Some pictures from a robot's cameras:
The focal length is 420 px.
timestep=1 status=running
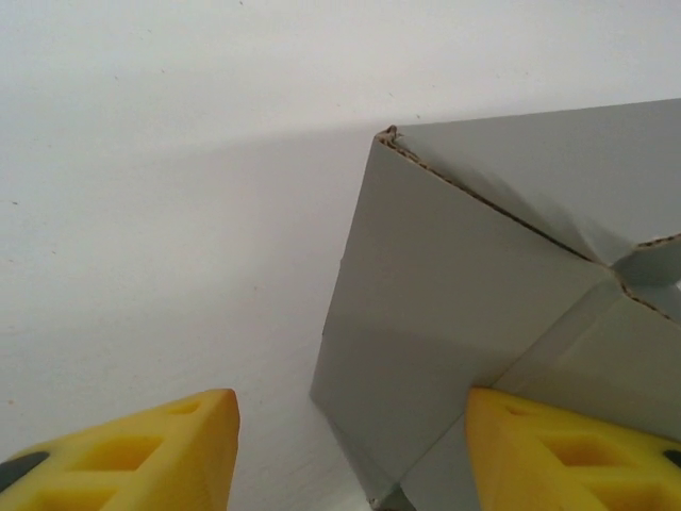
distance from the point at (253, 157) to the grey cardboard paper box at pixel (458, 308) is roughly 12.9cm
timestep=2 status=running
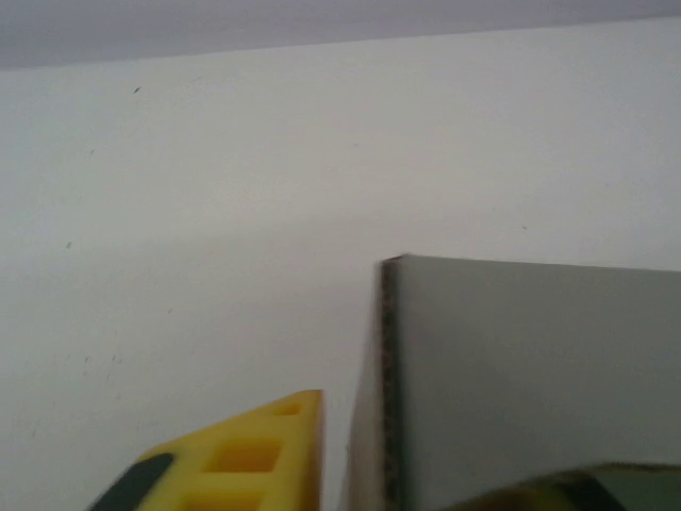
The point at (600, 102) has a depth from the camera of 33.3cm.
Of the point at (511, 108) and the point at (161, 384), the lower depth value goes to the point at (161, 384).
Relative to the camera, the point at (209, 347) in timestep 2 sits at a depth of 16.6cm.
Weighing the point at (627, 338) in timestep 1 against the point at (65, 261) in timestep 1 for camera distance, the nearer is the point at (627, 338) in timestep 1.
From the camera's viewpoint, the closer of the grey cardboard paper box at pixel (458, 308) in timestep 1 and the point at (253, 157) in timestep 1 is the grey cardboard paper box at pixel (458, 308) in timestep 1.
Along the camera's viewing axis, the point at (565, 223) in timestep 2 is 23.2cm out.
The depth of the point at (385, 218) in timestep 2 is 22.4cm.
